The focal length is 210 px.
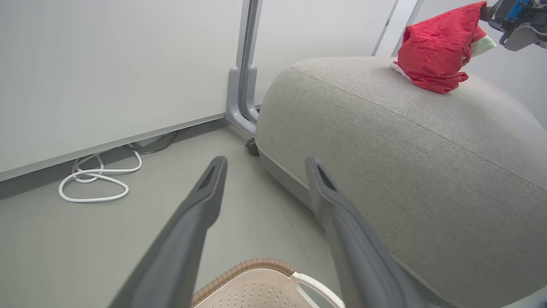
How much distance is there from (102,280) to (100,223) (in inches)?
4.87

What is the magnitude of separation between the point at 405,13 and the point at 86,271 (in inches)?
67.21

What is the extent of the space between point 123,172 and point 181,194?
0.552 ft

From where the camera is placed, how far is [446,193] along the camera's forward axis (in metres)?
0.276

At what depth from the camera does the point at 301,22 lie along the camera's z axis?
765 millimetres

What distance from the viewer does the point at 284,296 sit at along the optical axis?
11.09 inches

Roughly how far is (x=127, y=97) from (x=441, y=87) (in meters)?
0.651

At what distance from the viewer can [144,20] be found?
0.425 metres

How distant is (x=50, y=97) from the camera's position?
0.377m

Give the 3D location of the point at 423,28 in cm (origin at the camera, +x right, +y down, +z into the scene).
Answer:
(26.6, -21.2, 35.9)

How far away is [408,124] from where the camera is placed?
308 millimetres

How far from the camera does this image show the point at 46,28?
0.325m

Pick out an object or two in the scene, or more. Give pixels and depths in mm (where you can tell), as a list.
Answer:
- grey seat [406, 162]: 305 mm
- looped white cable [94, 184]

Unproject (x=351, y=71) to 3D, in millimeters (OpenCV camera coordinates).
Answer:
(155, -152, 410)

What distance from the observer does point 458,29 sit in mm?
317

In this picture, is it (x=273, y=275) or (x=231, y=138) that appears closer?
(x=273, y=275)

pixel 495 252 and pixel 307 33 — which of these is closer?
pixel 495 252

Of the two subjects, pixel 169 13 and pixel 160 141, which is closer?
pixel 169 13
